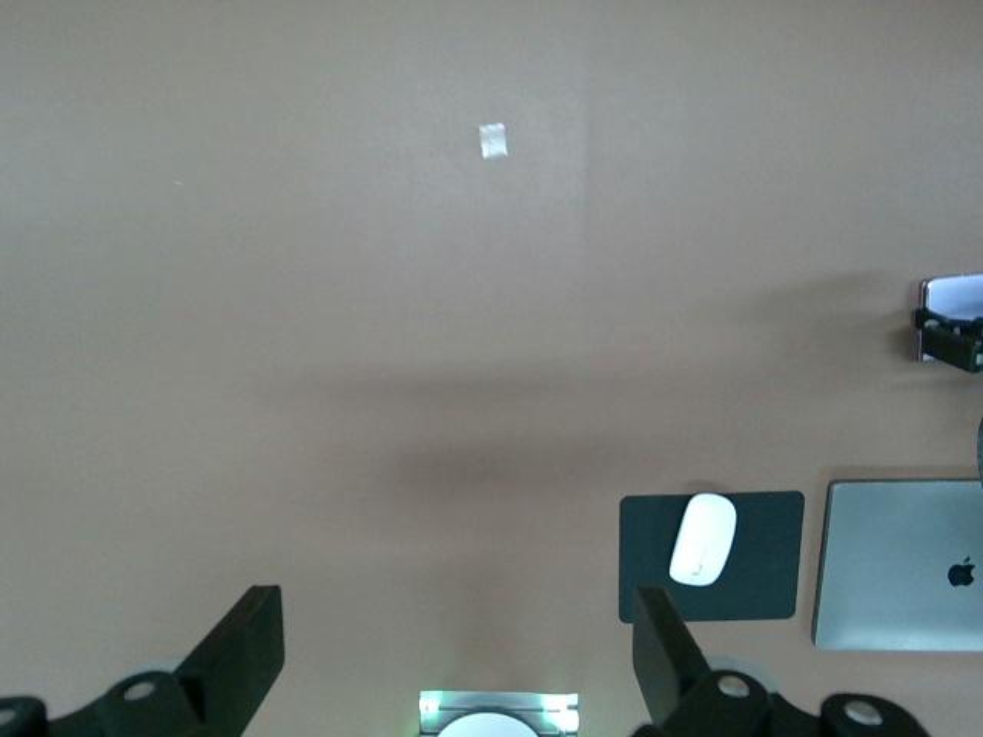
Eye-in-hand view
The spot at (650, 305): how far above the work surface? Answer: 0 millimeters.
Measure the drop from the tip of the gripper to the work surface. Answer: 478 millimeters.
